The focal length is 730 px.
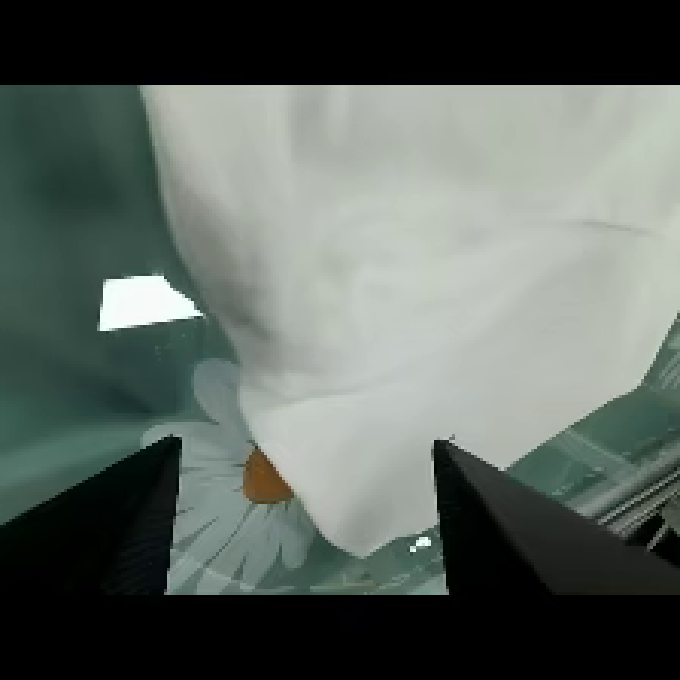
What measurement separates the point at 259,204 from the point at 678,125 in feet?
0.577

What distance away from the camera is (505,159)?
0.670ft

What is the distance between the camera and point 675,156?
0.264 metres

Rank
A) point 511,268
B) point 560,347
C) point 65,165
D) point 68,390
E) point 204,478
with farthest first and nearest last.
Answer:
1. point 560,347
2. point 511,268
3. point 204,478
4. point 68,390
5. point 65,165

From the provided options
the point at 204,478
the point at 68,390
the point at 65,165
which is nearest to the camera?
the point at 65,165

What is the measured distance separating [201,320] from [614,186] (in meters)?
0.159

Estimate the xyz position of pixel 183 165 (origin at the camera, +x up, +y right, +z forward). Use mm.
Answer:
(36, -26, 141)

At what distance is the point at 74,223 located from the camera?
0.439 feet

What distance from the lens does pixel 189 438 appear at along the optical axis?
0.185m

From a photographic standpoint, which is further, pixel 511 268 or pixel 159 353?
pixel 511 268

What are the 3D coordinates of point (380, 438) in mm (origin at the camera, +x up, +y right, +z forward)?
(-29, 22, 245)

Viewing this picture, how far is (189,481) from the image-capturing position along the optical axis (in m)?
0.195

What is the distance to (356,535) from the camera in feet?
0.909

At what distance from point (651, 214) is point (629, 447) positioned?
236 mm

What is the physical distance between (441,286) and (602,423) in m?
0.230

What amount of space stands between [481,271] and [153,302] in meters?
0.112

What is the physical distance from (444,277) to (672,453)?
421 mm

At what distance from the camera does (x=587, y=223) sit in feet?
0.817

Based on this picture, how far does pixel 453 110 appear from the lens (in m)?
0.181

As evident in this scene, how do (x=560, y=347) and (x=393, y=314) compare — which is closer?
(x=393, y=314)

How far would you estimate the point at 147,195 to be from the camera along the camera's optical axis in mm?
140

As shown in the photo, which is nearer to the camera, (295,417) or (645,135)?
(295,417)

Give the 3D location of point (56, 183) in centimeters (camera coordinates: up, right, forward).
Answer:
(2.9, -4.6, 12.8)
